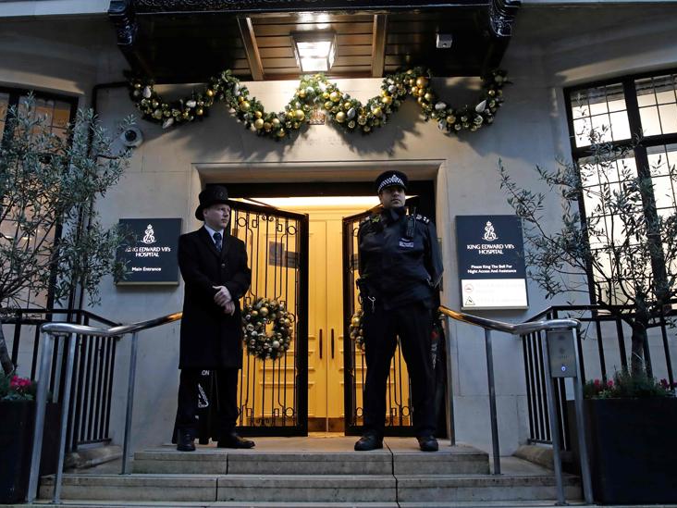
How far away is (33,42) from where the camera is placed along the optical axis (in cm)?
630

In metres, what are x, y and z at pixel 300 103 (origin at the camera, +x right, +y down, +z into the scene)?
(-0.38, -1.48, 6.23)

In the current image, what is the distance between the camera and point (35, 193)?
4299 mm

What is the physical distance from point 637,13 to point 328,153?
3.20m

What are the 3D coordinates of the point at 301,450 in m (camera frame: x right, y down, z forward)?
(-0.25, 1.33, 4.28)

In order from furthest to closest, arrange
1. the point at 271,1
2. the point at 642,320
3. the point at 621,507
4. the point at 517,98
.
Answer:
the point at 517,98 > the point at 271,1 > the point at 642,320 > the point at 621,507

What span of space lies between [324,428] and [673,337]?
4040 millimetres

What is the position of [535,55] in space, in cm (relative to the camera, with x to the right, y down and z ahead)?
(200, -202, 650)

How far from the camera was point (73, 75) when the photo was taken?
6.42m

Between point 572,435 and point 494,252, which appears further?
point 494,252

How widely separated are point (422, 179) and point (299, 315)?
1858 millimetres

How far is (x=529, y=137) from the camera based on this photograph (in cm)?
625

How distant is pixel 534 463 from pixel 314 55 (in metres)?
4.01

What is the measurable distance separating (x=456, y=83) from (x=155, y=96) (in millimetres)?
3006

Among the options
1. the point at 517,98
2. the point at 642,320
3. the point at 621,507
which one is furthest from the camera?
the point at 517,98

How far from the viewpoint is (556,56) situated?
645cm

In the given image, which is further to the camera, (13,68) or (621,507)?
(13,68)

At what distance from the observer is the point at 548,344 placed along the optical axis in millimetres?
3654

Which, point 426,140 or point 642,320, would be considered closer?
point 642,320

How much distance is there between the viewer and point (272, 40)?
19.2ft

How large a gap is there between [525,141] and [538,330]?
302cm

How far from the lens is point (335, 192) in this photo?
21.5 ft

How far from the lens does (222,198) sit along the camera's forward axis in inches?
182
